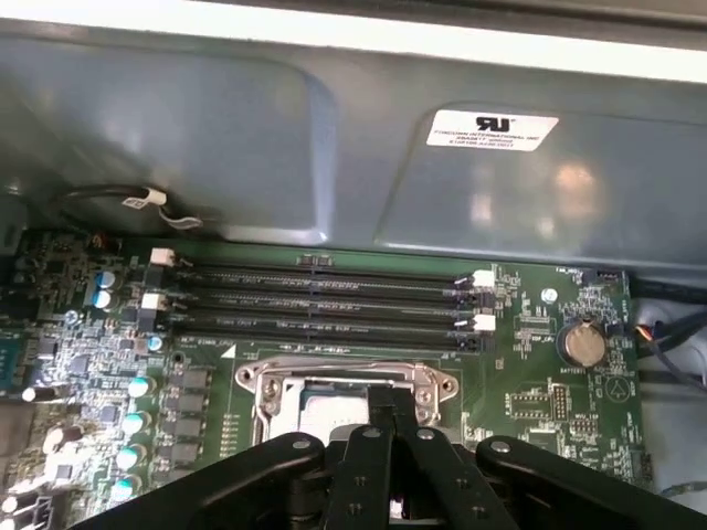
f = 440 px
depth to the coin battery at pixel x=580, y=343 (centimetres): 21
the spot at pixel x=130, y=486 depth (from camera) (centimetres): 18
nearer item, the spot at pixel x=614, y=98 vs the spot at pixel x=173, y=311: spot at pixel x=614, y=98
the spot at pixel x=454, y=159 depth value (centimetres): 13
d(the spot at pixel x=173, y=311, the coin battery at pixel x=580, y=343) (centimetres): 19
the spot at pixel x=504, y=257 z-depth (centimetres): 22
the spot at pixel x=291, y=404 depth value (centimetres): 19
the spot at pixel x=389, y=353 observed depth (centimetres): 21
